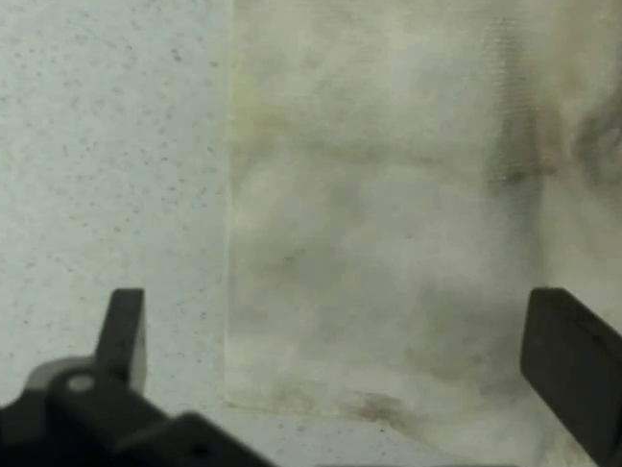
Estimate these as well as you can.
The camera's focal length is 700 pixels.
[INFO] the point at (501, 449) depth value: 35.2 centimeters
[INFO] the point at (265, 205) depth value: 29.5 centimeters
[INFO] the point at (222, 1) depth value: 25.5 centimeters
